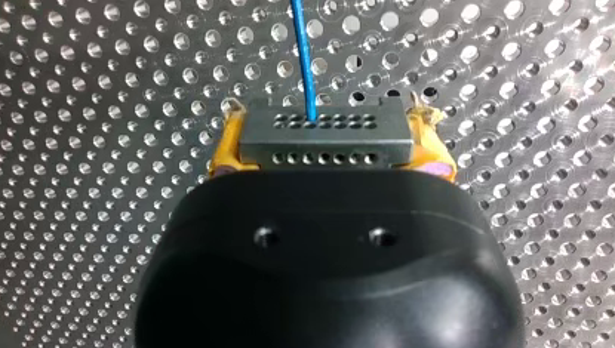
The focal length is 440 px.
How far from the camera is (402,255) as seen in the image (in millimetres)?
73

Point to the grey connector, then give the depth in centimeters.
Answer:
(322, 131), 12.4 centimeters

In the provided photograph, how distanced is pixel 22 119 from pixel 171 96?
0.123m

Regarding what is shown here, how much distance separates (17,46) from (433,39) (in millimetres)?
259

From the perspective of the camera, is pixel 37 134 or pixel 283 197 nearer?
pixel 283 197

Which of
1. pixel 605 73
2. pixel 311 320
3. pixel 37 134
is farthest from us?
pixel 37 134

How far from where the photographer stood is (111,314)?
0.394 m

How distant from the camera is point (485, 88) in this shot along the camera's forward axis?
239 mm

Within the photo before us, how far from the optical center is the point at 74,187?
33.4 centimetres

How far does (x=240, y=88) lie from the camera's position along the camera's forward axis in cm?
27.0

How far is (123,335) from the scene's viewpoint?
15.91 inches

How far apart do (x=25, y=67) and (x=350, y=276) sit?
0.307m

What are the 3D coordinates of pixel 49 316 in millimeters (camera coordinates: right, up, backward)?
(-240, -133, -414)

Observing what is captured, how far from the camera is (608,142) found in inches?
9.37

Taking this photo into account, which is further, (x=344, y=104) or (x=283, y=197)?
(x=344, y=104)

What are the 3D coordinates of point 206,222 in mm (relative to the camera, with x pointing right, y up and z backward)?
(-19, -9, -82)

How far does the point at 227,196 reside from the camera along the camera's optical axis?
0.087 meters

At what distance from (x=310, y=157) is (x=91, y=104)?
22.8 cm
